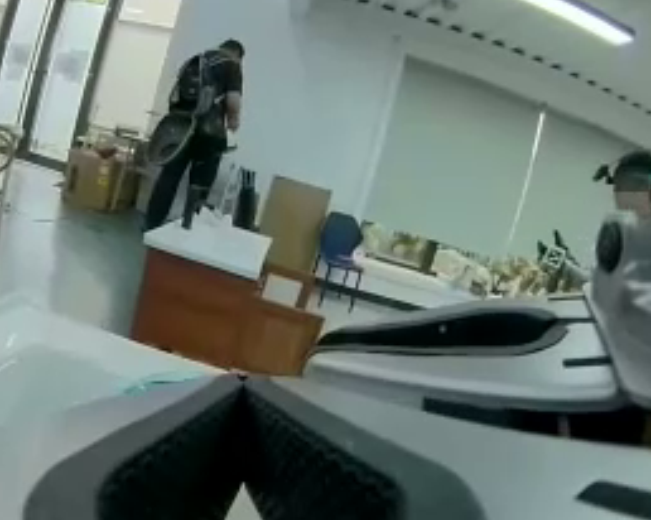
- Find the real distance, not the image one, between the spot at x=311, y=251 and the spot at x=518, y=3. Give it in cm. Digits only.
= 287
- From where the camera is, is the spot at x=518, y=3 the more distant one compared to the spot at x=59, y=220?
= yes
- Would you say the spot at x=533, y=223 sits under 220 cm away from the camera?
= no
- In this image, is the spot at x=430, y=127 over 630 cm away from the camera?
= no
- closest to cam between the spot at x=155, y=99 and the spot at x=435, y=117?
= spot at x=155, y=99
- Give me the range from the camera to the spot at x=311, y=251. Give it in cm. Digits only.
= 382
